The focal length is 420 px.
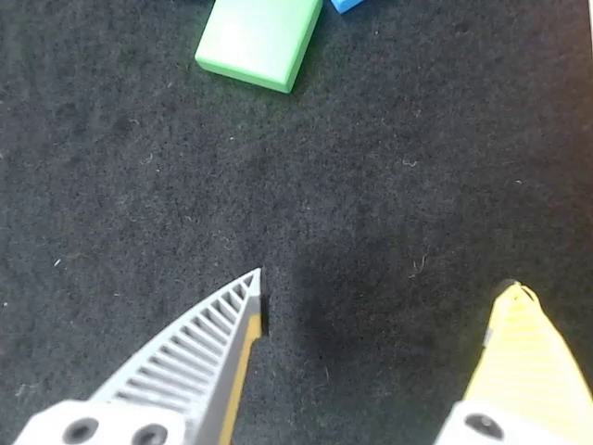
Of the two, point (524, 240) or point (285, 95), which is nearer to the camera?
point (524, 240)

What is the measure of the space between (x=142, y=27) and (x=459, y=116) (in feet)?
0.396

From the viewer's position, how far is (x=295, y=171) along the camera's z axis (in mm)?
143

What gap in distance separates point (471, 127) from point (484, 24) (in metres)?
0.035

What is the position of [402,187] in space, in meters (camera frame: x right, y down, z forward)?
(0.037, -0.009, 0.135)

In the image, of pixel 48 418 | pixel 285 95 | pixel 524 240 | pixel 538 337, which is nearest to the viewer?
pixel 48 418

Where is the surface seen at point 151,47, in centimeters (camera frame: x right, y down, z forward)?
(-5.1, -6.4, 16.0)

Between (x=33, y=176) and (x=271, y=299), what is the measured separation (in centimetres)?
10.5

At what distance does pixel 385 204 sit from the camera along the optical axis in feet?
0.446

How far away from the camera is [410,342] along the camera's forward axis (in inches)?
5.10

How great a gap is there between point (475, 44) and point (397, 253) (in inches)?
2.82

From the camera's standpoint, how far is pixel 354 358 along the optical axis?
0.132 meters

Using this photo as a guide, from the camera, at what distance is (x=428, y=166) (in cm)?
13.5

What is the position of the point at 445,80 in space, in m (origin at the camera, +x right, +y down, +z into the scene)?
(0.051, -0.044, 0.137)

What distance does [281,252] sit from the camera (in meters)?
0.141

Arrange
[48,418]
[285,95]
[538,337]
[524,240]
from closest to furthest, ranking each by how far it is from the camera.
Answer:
1. [48,418]
2. [538,337]
3. [524,240]
4. [285,95]

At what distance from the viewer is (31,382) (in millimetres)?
153

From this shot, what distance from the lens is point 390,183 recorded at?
13.6cm

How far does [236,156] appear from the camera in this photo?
0.148 metres

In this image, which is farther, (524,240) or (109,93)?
(109,93)

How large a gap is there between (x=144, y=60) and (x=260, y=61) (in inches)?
1.97

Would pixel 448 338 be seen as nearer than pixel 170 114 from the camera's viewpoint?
Yes

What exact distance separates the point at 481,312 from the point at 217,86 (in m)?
0.116
